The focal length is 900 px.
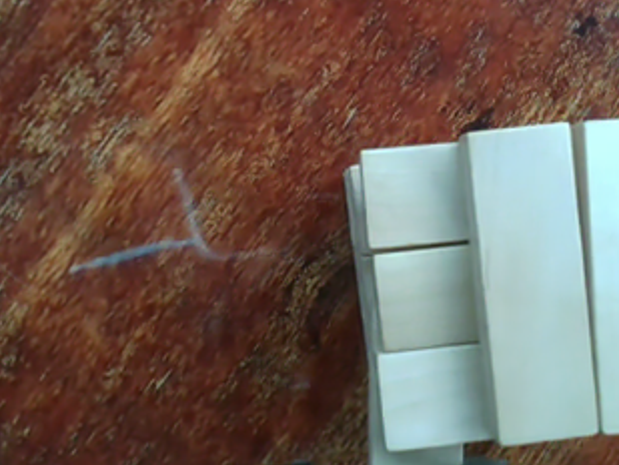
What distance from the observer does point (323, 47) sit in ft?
1.031

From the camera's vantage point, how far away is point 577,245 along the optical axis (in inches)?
8.33

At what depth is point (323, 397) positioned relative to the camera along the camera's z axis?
12.46 inches

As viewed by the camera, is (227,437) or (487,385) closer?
(487,385)

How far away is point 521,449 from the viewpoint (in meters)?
0.314

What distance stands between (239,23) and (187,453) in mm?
148

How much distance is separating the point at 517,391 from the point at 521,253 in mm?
33

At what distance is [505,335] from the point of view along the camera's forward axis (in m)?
0.213

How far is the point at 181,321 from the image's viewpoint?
0.316 m

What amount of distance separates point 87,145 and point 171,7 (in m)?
0.055

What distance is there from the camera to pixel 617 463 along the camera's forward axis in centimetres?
31.6

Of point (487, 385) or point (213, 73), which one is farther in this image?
point (213, 73)

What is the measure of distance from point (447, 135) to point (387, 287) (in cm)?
10.4

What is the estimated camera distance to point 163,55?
0.314 metres

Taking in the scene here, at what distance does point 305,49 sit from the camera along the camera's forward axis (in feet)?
1.030

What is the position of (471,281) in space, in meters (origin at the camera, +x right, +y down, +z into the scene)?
(0.041, 0.012, 0.224)

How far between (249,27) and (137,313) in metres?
0.105

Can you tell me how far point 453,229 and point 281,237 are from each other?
0.332 ft

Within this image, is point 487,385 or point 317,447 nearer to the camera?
point 487,385

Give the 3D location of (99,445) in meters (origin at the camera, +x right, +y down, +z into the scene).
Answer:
(-0.070, 0.072, 0.317)

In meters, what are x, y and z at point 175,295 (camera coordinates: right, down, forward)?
(-0.045, 0.021, 0.316)
